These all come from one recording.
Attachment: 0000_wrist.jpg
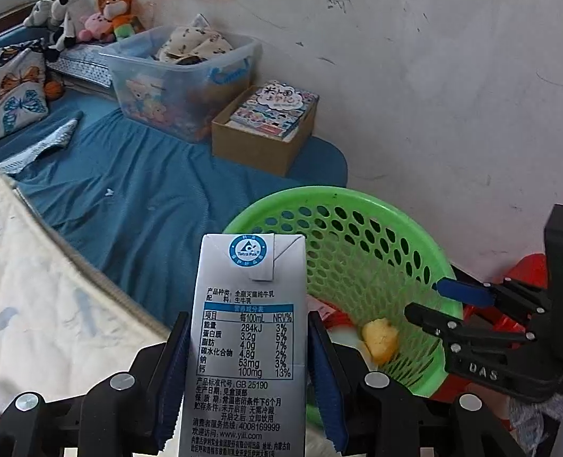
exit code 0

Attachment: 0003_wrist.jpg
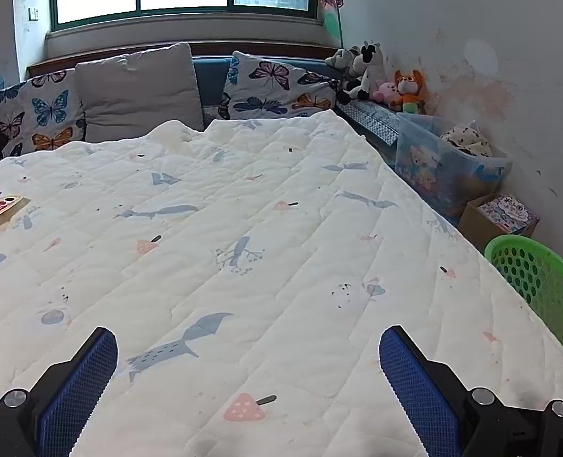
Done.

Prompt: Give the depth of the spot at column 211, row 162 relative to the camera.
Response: 508 mm.

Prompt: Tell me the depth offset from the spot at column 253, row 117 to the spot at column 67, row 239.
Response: -1209 mm.

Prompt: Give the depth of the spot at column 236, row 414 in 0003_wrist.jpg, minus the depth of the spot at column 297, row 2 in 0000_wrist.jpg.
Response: -532 mm.

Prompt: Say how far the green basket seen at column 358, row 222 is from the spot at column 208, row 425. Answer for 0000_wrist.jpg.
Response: 348 mm.

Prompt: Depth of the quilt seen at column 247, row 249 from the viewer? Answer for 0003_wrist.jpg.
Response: 339 mm.

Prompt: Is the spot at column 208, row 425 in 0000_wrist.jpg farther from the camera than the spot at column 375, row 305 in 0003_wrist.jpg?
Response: Nope.

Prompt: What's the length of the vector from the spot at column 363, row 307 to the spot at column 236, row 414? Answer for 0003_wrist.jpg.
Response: 152 mm.

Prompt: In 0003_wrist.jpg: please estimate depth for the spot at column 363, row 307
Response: 291 mm.

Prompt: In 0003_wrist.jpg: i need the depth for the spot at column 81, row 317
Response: 240 mm.

